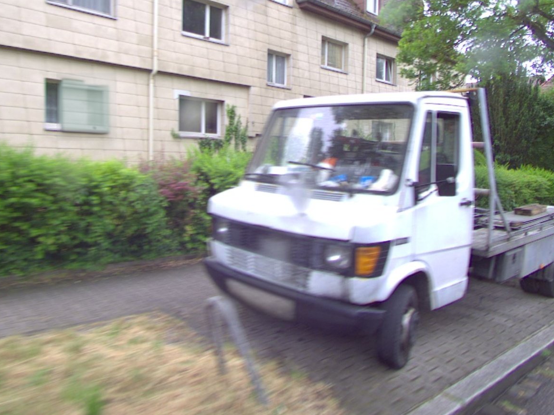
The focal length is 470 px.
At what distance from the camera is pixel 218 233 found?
14.5ft

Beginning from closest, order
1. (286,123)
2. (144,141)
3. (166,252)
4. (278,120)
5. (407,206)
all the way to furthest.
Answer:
1. (407,206)
2. (278,120)
3. (286,123)
4. (166,252)
5. (144,141)

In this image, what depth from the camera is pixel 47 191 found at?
5.14 meters

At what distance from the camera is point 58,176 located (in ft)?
16.7

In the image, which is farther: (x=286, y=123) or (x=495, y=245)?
(x=286, y=123)

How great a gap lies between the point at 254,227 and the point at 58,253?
9.93 feet

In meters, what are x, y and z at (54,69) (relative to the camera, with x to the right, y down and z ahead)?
(-4.93, -2.94, 9.94)

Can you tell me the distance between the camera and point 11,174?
4.85m

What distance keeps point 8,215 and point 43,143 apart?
5755 mm

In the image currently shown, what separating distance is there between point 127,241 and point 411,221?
4.10m

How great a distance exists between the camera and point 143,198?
606 cm

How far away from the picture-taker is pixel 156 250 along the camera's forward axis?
6483 mm

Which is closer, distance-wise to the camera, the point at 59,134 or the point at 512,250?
the point at 512,250

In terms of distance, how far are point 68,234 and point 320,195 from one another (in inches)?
131

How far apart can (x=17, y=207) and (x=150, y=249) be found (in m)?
1.95

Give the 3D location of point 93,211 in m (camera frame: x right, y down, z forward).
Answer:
(-2.22, 0.05, 5.59)

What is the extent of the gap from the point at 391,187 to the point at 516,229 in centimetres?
246

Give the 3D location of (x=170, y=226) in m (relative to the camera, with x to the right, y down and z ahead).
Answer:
(-1.56, 0.27, 6.82)

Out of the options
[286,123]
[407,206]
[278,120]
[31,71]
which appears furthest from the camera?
[31,71]

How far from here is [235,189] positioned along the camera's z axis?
4.38m

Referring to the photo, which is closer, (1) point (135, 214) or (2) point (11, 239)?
(2) point (11, 239)

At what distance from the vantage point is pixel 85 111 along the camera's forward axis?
11.1 m

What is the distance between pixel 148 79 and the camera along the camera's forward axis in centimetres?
1170
